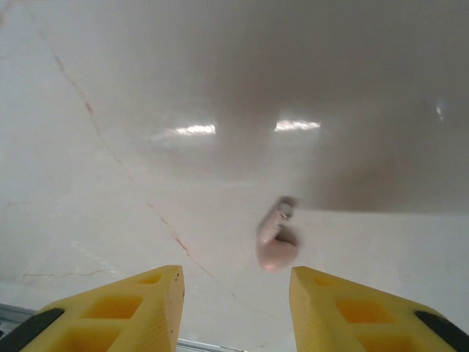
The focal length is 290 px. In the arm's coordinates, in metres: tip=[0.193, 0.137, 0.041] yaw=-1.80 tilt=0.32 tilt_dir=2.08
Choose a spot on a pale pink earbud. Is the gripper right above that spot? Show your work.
Pale pink earbud: at (275, 253)
Going straight down, the gripper lands at: (254, 216)
Offset right in the image ≈ 0.010 m
Offset up in the image ≈ -0.017 m
Image right, in the arm's axes = (cos(yaw), sin(yaw)) = (cos(-1.80), sin(-1.80)) = (-0.227, -0.974)
Image up, in the arm's axes = (-sin(yaw), cos(yaw)) = (0.974, -0.227)
Move = offset right × image right + offset up × image up = 0.010 × (-0.227, -0.974) + (-0.017) × (0.974, -0.227) = (-0.019, -0.006) m
Target = tip + move = (0.193, 0.137) + (-0.019, -0.006) = (0.174, 0.131) m
Distance to move = √((-0.019)² + (-0.006)²) = 0.01992 m
Lined up (within 0.02 m)? 0.01992 < 0.02, so yes
